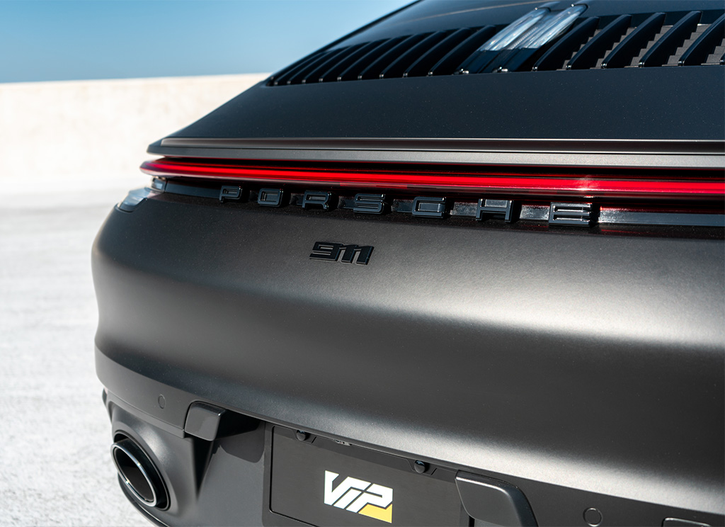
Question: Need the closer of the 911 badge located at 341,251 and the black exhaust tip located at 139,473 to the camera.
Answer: The 911 badge, it seems.

